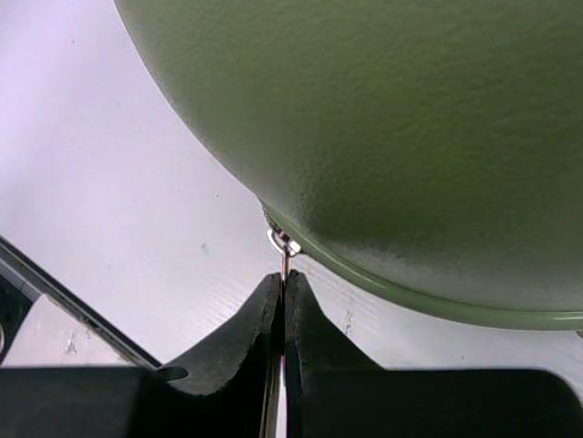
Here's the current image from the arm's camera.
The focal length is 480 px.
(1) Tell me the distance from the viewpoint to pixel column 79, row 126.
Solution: 14.3 in
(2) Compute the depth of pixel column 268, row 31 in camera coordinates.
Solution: 3.0 in
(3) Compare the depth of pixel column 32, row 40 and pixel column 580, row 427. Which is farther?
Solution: pixel column 32, row 40
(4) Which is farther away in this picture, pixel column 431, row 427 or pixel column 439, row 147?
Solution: pixel column 439, row 147
